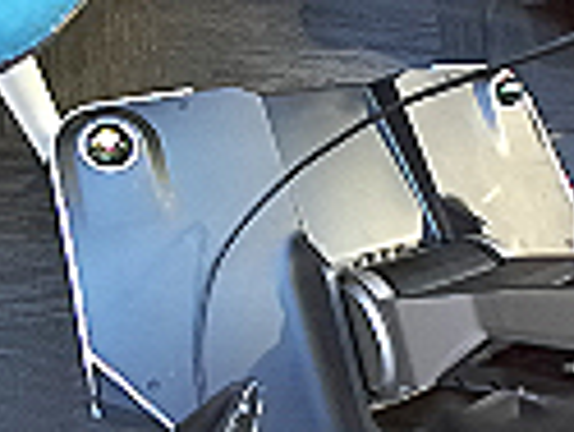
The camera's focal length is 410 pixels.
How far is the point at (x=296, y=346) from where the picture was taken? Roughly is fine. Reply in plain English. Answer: The depth is 41 cm.
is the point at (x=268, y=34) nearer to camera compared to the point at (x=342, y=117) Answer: nope
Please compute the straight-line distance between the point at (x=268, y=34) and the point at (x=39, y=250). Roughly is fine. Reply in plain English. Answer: About 56 cm.
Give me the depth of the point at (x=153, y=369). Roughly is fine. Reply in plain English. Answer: It's about 37 cm away.
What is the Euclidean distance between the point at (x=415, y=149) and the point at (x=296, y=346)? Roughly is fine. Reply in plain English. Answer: roughly 30 cm
